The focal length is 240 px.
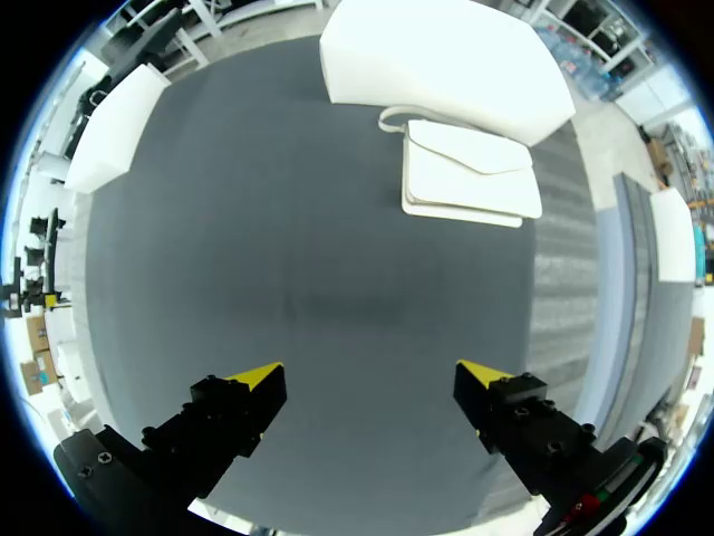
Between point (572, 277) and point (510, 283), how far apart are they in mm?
164

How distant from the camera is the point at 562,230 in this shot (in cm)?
32.3

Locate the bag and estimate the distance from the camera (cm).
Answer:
(468,170), 26.0 cm

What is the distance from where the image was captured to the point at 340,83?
26.5 centimetres

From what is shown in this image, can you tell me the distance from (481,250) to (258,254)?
0.331 metres

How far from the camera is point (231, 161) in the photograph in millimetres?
321

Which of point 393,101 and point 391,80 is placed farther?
point 393,101

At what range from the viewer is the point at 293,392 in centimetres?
32.2

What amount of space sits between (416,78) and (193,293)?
1.586 feet

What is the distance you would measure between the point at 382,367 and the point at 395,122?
0.381 metres

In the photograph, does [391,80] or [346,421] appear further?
[346,421]

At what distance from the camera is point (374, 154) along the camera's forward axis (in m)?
0.322

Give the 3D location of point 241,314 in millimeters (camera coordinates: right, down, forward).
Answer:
(-195, 57, 322)

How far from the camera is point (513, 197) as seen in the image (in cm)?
26.1

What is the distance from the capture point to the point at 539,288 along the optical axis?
0.323m

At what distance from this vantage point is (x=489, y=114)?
281 mm

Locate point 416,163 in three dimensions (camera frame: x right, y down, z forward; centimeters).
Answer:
(5.7, -13.7, 25.9)
